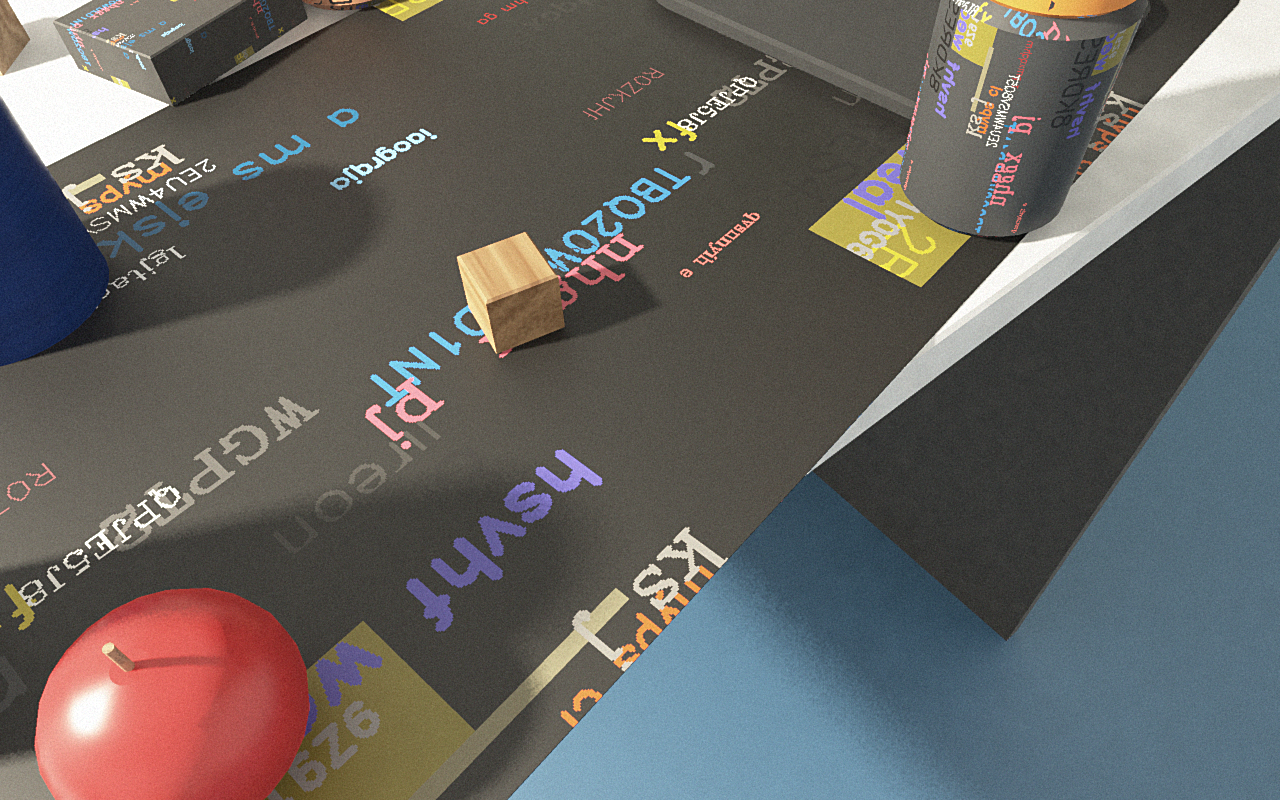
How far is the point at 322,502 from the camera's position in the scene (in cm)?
30.1

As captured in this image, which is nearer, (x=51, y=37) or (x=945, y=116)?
(x=945, y=116)

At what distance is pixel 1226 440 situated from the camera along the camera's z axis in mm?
1313

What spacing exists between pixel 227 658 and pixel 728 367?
0.622ft

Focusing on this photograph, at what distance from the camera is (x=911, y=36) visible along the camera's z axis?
0.453m

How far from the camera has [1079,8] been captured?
0.967 ft

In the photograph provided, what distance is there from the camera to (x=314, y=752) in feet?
0.822

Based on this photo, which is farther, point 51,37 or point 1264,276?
point 1264,276

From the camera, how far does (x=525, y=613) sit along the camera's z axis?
0.902 ft

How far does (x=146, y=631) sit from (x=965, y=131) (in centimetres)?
30.6

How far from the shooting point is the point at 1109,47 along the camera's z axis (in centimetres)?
30.6

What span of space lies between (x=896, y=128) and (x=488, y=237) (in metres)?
0.194

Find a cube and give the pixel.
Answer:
(512, 291)

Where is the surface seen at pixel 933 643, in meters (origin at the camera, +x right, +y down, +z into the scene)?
(0.362, 0.300, 1.132)

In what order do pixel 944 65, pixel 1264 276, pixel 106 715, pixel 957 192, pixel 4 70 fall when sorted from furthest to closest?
pixel 1264 276, pixel 4 70, pixel 957 192, pixel 944 65, pixel 106 715

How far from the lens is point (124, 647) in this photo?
0.211 m

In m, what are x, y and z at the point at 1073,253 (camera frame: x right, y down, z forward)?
(0.180, -0.061, 0.382)

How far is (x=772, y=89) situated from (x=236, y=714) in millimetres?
358
